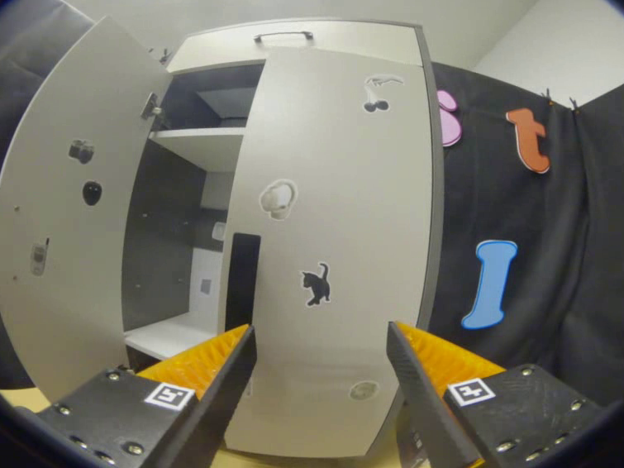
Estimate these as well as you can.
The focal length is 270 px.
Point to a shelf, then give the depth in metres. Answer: (x=206, y=145), 0.487 meters
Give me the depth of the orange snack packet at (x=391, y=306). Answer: I can't spot any orange snack packet.
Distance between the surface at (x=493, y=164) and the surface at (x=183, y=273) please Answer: Looks like 0.993 meters.
